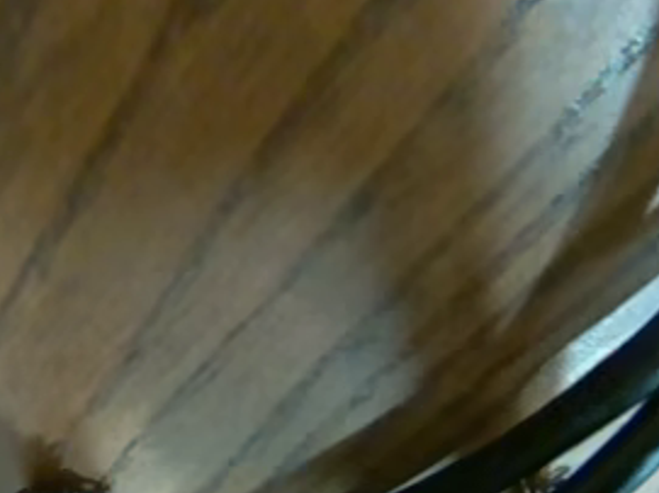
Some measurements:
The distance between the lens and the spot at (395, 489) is 0.094 m.
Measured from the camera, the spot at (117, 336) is 0.079 m away.
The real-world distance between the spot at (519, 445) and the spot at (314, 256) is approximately 0.032 m.
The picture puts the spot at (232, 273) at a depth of 0.074 m.
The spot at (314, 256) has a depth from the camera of 0.073 m.
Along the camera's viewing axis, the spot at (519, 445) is 0.085 m out.
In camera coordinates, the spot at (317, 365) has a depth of 0.081 m.
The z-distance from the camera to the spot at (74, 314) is 0.077 m.
